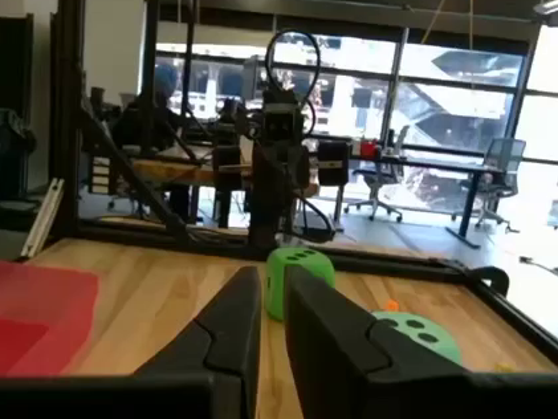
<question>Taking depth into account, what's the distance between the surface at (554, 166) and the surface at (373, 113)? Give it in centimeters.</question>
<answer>181.7 centimeters</answer>
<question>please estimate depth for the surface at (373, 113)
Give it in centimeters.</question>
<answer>435.1 centimeters</answer>
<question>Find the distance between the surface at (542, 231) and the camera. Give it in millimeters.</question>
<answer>4538 millimeters</answer>
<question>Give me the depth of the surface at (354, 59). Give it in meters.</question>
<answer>4.250 meters</answer>
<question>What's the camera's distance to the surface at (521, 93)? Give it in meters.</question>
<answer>4.329 meters</answer>
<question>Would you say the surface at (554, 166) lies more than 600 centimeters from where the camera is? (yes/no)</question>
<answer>No</answer>
